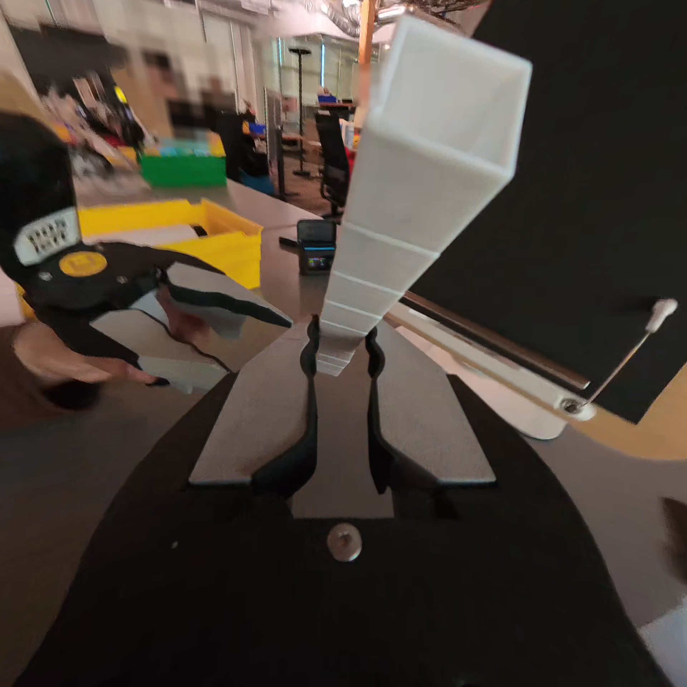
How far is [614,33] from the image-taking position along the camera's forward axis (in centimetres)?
23.3

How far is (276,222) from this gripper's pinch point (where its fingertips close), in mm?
753

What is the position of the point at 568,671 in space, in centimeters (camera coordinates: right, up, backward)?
(2.9, -4.3, -3.7)

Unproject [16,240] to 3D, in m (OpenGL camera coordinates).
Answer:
(-0.188, 0.059, -0.166)

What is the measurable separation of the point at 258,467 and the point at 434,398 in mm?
51

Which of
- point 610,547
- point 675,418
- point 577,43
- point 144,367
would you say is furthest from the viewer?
point 577,43

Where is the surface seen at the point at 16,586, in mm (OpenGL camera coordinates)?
(-200, -149, -176)

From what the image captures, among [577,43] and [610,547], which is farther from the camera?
[577,43]

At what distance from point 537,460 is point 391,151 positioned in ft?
0.238

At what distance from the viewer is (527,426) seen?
303 mm

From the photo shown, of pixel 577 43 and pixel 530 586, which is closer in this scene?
pixel 530 586

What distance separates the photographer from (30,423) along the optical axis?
259 mm

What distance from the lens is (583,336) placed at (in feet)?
0.728

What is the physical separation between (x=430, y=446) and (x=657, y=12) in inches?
15.15

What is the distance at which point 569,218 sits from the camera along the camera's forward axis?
23.3cm

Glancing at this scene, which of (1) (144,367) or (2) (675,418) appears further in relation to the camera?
(2) (675,418)

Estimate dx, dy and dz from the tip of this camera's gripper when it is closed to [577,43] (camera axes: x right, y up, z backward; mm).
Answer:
(200, 243, -94)

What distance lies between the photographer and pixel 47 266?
0.624 feet

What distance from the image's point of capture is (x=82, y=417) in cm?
27.4

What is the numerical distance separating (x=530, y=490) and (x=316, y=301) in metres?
0.439

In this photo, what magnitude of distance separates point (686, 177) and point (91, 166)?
1.684 m

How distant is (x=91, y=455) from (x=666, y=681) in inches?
13.09

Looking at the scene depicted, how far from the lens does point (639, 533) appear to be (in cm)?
23.1

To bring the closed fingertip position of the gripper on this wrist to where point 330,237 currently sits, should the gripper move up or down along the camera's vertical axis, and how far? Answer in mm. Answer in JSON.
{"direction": "up", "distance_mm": 195}

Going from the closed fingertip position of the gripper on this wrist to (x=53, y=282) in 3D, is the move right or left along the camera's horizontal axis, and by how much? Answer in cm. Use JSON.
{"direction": "left", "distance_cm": 18.5}

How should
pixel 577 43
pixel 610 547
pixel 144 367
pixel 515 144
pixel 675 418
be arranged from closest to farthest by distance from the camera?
pixel 515 144 → pixel 144 367 → pixel 675 418 → pixel 610 547 → pixel 577 43

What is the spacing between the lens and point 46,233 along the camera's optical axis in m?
0.180
